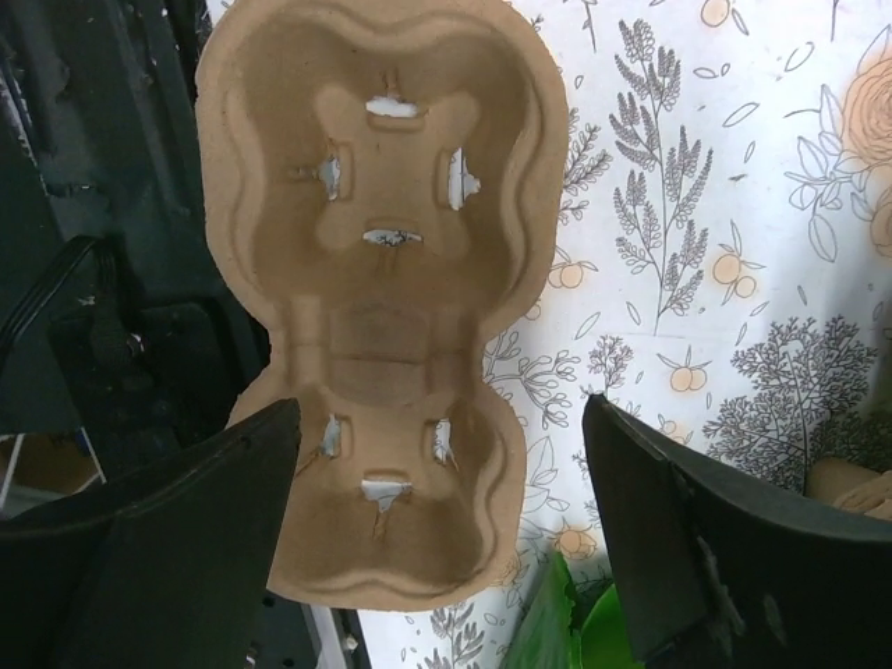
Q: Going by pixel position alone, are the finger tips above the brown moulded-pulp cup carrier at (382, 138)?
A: No
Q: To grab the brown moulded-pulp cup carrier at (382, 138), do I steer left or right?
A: Left
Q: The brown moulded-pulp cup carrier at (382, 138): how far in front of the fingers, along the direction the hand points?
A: 3.9 inches
